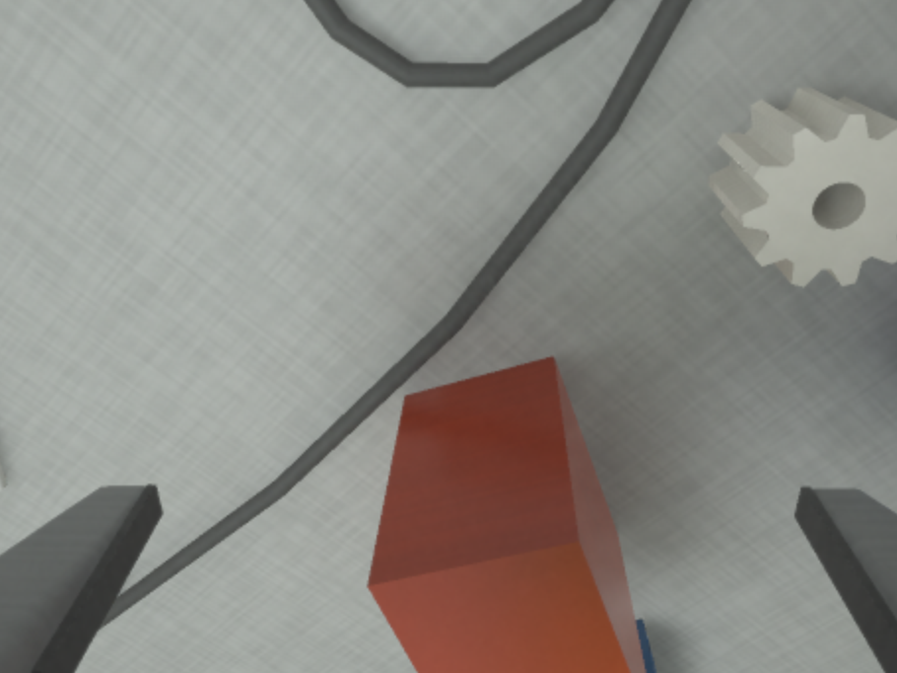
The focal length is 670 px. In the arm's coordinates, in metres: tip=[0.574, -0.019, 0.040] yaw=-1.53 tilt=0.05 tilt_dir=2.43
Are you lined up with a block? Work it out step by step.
Block: at (511, 577)
Where the gripper would land: (482, 302)
Error right in the picture ≈ 0.006 m
Error up in the picture ≈ -0.026 m
Picture right, in the arm's axes = (cos(yaw), sin(yaw)) = (cos(-1.53), sin(-1.53)) = (0.041, -0.999)
Picture up, in the arm's axes = (-sin(yaw), cos(yaw)) = (0.999, 0.041)
Move = error right × picture right + error up × picture up = 0.006 × (0.041, -0.999) + (-0.026) × (0.999, 0.041) = (-0.026, -0.007) m
Target = tip + move = (0.574, -0.019) + (-0.026, -0.007) = (0.548, -0.026) m
Length of the move = √((-0.026)² + (-0.007)²) = 0.027 m
Lined up (within 0.02 m)? 0.027 ≥ 0.02, so no
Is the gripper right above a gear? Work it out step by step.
Gear: at (813, 166)
Where the gripper would land: (482, 302)
Error right in the picture ≈ 0.061 m
Error up in the picture ≈ 0.041 m
Picture right, in the arm's axes = (cos(yaw), sin(yaw)) = (cos(-1.53), sin(-1.53)) = (0.041, -0.999)
Picture up, in the arm's axes = (-sin(yaw), cos(yaw)) = (0.999, 0.041)
Move = error right × picture right + error up × picture up = 0.061 × (0.041, -0.999) + 0.041 × (0.999, 0.041) = (0.043, -0.059) m
Target = tip + move = (0.574, -0.019) + (0.043, -0.059) = (0.617, -0.078) m
Length of the move = √(0.043² + (-0.059)²) = 0.073 m
Lined up (within 0.02 m)? 0.073 ≥ 0.02, so no
